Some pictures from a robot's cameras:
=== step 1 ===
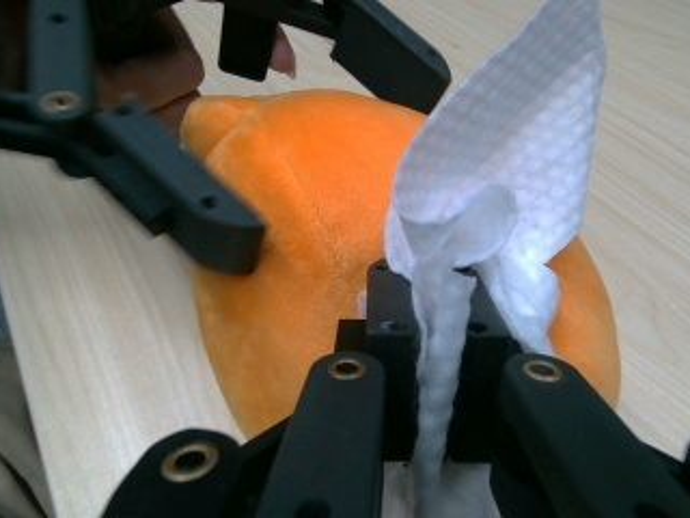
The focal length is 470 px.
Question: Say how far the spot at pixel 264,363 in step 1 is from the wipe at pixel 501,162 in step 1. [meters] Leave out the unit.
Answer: 0.07

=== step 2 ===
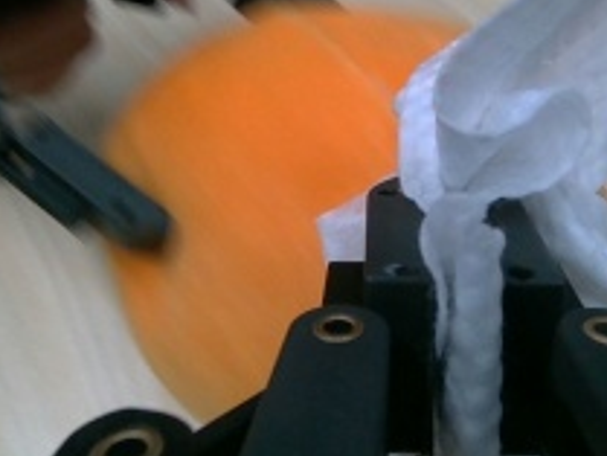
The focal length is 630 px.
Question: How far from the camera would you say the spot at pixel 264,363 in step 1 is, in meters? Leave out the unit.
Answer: 0.11

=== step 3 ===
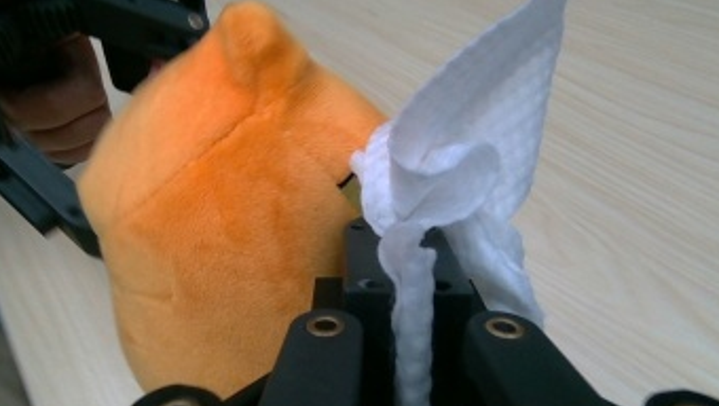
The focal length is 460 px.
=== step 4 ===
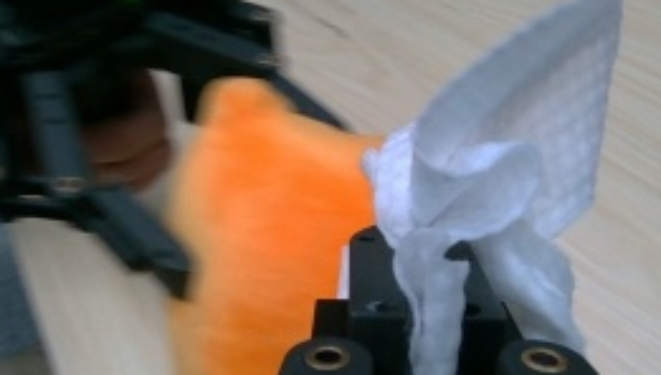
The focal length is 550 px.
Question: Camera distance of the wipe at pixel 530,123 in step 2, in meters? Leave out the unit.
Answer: 0.09

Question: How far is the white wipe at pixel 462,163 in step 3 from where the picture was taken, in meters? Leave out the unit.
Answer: 0.09

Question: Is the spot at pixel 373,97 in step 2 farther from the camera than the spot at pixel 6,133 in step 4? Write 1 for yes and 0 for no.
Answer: 0

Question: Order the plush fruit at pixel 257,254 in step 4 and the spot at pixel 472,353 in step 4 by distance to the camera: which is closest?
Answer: spot at pixel 472,353 in step 4

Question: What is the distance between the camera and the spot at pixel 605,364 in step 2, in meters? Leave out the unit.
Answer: 0.06

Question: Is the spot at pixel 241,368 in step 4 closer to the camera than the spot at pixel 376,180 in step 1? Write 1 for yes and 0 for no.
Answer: 0

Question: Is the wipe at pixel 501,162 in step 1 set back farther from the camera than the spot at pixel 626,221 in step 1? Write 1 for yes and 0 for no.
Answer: 0

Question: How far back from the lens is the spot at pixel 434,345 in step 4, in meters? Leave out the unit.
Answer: 0.08

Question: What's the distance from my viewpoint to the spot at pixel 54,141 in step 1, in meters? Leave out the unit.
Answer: 0.10

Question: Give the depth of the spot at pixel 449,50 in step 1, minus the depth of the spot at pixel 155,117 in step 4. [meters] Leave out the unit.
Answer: 0.14

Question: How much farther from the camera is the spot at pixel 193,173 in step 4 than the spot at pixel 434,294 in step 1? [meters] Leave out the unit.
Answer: 0.07

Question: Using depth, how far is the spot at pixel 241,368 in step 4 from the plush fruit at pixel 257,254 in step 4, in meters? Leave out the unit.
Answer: 0.03

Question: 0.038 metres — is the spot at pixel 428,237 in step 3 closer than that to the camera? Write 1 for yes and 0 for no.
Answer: 0

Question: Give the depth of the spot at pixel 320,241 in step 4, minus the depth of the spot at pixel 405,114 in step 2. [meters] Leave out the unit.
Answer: 0.03

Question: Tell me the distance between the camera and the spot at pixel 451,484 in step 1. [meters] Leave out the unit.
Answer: 0.08

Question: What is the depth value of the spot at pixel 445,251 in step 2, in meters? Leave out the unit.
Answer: 0.08

